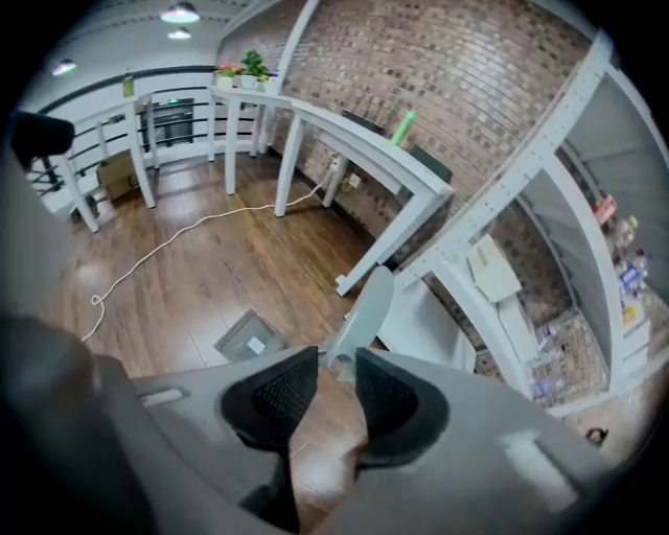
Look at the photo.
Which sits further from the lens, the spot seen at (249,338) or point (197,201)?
point (197,201)

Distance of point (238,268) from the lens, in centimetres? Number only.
77.9

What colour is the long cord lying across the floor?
White

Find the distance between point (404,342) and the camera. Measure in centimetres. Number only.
72.2

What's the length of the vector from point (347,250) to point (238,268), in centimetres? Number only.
76.5

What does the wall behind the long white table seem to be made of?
Brick

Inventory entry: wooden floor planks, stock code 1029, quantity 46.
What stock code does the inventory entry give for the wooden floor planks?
The stock code for the wooden floor planks is 1029.

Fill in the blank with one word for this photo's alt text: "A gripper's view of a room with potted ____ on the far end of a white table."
Plants

